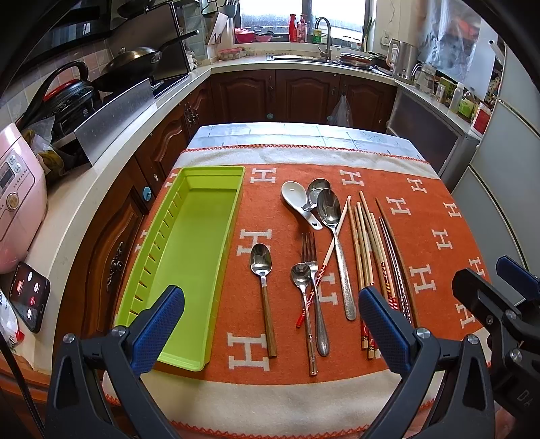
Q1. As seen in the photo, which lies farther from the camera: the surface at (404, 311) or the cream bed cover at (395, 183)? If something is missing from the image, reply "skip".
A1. skip

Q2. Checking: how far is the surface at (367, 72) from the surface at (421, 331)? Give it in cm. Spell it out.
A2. one hundred thirty-one centimetres

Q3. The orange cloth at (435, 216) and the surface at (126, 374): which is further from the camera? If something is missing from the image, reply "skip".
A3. the orange cloth at (435, 216)

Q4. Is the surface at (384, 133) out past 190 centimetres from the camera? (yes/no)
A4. no

